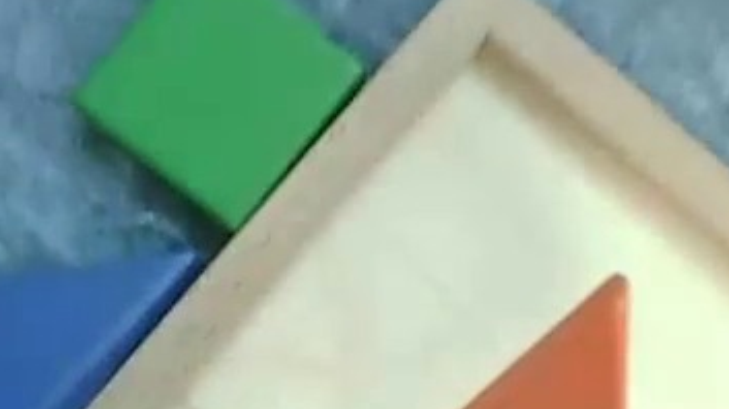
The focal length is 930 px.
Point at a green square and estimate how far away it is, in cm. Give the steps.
Pixel: (224, 81)
Opposite edges: (136, 19), (302, 150)
Span in the image = sqrt((302 - 136)**2 + (150 - 19)**2) = 211 px
Actual span ~ 3.4 cm
Distance from the camera = focal length * actual span / span in the image = 930 * 3.4 / 211 = 15.0 cm
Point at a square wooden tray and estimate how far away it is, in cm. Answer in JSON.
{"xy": [498, 174], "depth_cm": 16.4}
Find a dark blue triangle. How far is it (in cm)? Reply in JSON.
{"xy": [9, 356], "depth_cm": 14.6}
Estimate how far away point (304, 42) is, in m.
0.156
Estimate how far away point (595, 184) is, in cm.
16.5
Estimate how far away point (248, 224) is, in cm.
15.4
